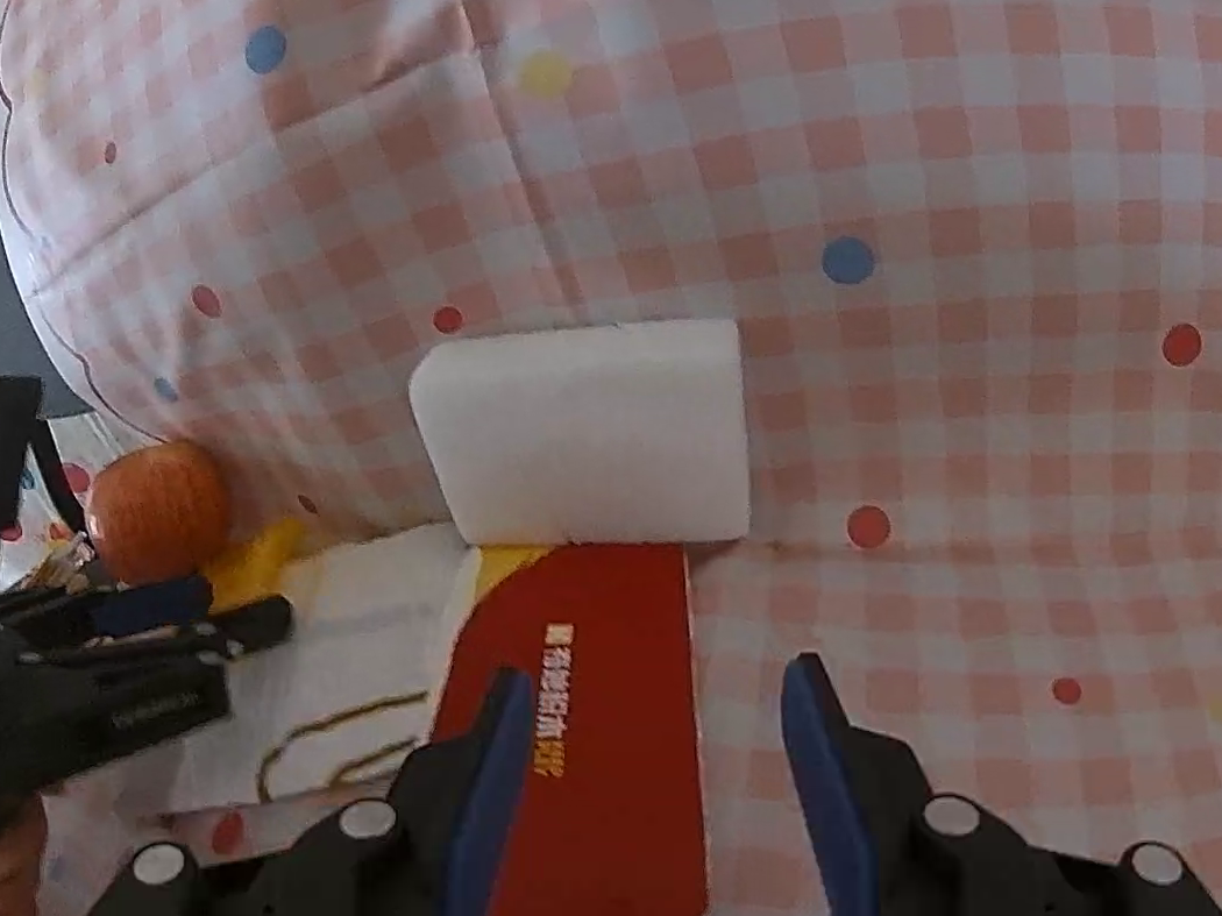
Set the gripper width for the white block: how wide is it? Close to 0.071 meters.
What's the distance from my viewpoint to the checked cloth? Depth: 0.172 meters.
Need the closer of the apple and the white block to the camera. That would be the white block.
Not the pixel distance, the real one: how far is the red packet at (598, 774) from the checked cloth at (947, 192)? Approximately 0.182 meters.
